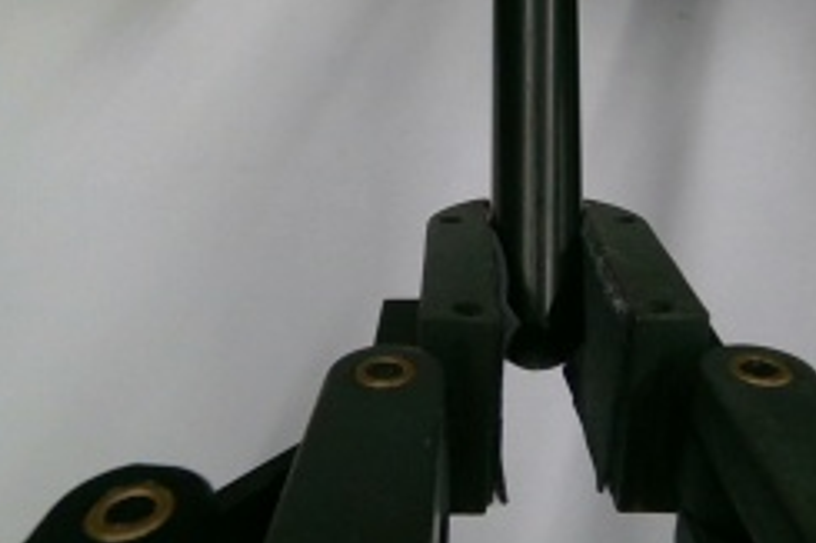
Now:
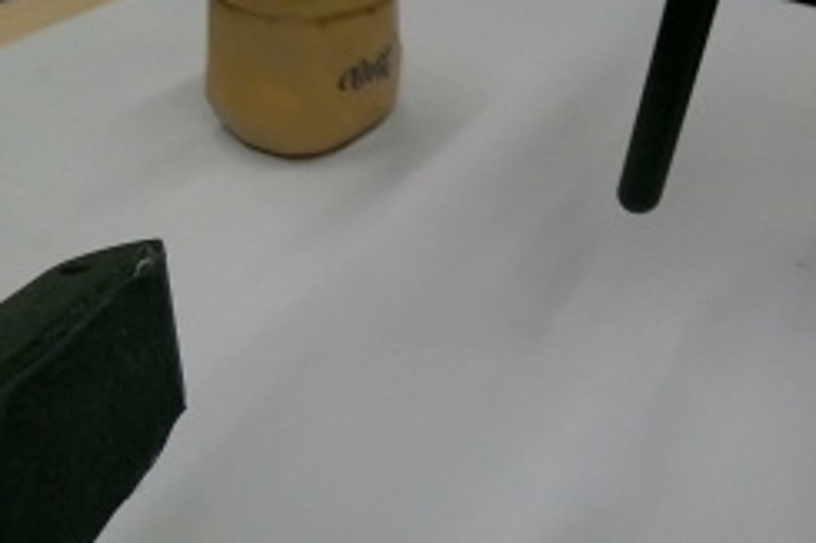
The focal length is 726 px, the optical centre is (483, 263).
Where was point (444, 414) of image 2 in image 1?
[293, 254]
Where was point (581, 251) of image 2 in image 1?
[436, 31]
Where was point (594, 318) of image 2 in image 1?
[457, 113]
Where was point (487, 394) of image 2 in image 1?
[342, 222]
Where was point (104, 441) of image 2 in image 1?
on the gripper
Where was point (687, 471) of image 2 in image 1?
hidden
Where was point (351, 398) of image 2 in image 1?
[179, 250]
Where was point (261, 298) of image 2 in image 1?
[46, 139]
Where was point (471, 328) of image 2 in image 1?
[314, 144]
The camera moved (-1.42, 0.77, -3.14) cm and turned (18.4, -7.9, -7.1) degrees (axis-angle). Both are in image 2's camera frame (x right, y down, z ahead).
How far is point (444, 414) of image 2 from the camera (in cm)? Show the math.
In image 1: (293, 254)
Lens distortion: small
Without the rotation = (293, 254) rotated by (-18.4, 7.9, 7.1) degrees = (379, 473)
Disparity in x = 379 - 444 = -65 px
Pixels from centre = 379 - 483 = -104 px
Depth = (focal length * move right - pixels from centre * move ahead) / disparity = (726 * (-1.42) - (-104) * (-3.14)) / (-65) = (-1030.92 - 326.56) / (-65) = -1357.48 / (-65) = 20.9 cm
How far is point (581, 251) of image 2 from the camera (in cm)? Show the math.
In image 1: (436, 31)
Lens distortion: small
Without the rotation = (436, 31) rotated by (-18.4, 7.9, 7.1) degrees = (550, 273)
Disparity in x = 550 - 581 = -31 px
Pixels from centre = 550 - 483 = 67 px
Depth = (focal length * move right - pixels from centre * move ahead) / disparity = (726 * (-1.42) - 67 * (-3.14)) / (-31) = (-1030.92 - (-210.38)) / (-31) = -820.54 / (-31) = 26.5 cm
